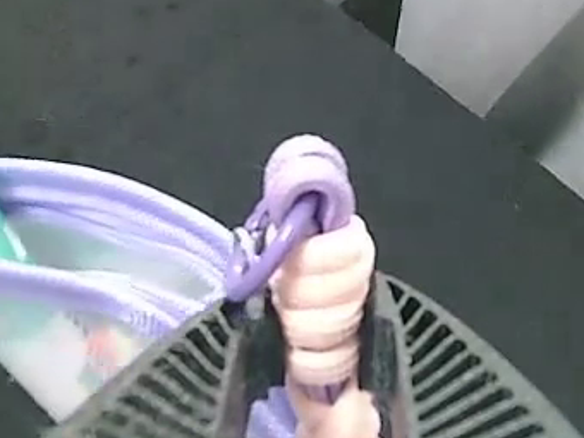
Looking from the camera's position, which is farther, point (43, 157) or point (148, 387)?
point (43, 157)

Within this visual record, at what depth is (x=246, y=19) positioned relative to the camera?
51.5 centimetres

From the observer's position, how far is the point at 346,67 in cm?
50.7

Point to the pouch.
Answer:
[54, 296]

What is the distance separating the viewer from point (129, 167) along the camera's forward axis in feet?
1.46

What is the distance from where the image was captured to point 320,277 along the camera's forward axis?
12.9 centimetres

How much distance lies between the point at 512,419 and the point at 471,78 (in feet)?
1.86

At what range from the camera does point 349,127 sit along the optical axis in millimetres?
483

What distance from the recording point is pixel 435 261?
1.459 feet

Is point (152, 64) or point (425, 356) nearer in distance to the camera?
point (425, 356)

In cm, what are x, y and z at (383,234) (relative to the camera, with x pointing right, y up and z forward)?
(5.3, -0.9, 44.8)

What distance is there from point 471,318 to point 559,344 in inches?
2.06

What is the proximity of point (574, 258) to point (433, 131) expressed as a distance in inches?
4.63

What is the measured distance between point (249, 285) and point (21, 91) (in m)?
0.37

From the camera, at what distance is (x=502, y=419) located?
3.82 inches

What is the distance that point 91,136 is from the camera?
45.1 cm

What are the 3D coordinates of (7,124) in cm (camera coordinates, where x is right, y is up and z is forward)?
(-15.6, 5.3, 44.6)
